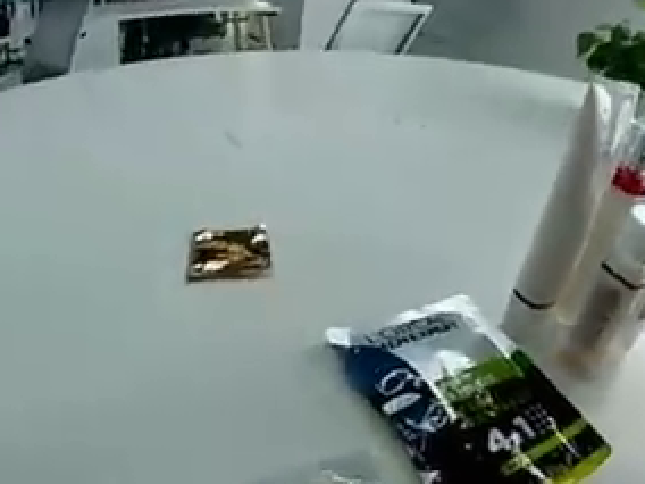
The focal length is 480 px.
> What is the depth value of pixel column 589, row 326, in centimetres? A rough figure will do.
27 centimetres
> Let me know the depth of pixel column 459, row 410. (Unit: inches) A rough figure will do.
10 inches
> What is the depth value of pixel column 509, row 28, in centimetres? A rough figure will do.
286 centimetres
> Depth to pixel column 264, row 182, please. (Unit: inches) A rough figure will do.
19 inches
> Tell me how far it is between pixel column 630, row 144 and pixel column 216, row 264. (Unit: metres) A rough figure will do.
0.31 metres
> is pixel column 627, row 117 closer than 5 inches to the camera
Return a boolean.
false
